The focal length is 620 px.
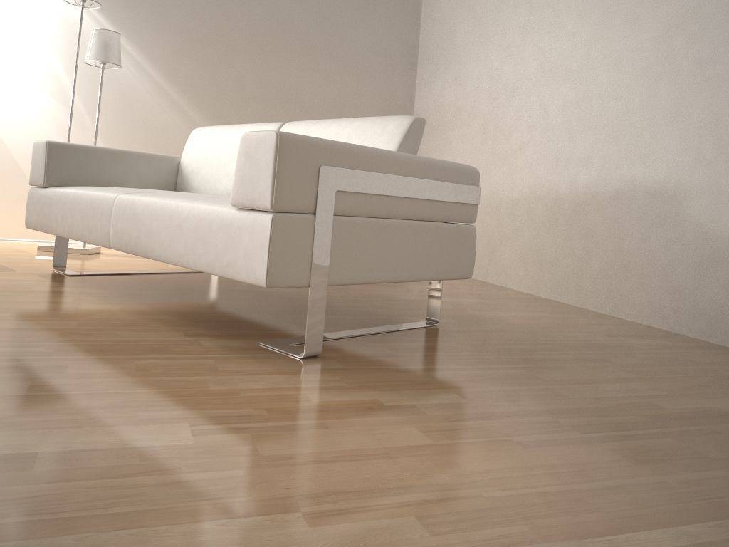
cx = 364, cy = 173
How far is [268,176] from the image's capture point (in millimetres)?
1544

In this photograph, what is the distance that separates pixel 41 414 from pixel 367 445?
571mm

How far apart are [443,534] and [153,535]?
0.36 meters

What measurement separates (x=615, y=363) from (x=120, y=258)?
2.67m

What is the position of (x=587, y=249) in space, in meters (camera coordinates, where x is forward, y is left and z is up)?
(3.01, -1.08, -0.37)

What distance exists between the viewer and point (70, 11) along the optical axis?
4152 mm

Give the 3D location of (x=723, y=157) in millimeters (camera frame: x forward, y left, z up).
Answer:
(2367, -1363, 63)

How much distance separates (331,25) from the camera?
4799 millimetres

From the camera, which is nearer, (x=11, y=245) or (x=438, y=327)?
(x=438, y=327)

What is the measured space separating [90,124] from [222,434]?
3.59 meters

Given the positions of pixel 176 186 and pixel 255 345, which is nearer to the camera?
pixel 255 345

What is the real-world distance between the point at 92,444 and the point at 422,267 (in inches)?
45.2

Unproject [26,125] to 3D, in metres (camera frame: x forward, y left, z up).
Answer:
(4.05, 2.19, 0.31)

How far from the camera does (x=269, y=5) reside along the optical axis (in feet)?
15.2

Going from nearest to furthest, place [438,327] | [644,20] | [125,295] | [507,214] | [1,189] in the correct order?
[438,327] < [125,295] < [644,20] < [507,214] < [1,189]

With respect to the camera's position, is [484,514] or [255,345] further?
[255,345]

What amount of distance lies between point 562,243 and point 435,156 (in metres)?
1.58

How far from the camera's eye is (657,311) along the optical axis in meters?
2.59

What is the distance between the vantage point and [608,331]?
240 centimetres

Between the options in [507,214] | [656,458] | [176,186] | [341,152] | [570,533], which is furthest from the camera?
[507,214]

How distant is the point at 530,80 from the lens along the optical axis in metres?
3.58

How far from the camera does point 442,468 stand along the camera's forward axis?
1.00 m

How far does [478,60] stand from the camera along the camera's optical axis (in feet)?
13.6
